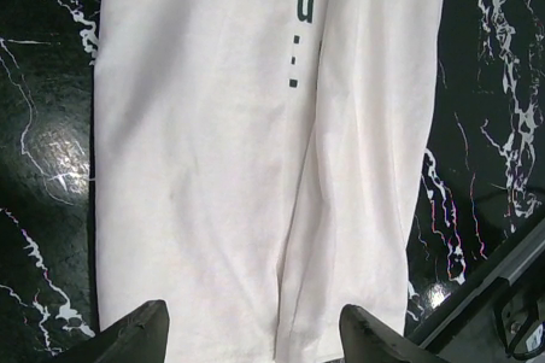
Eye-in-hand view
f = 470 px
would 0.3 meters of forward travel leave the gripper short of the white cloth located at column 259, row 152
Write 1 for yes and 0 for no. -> 0
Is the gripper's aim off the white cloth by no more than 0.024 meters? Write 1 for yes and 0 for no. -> 0
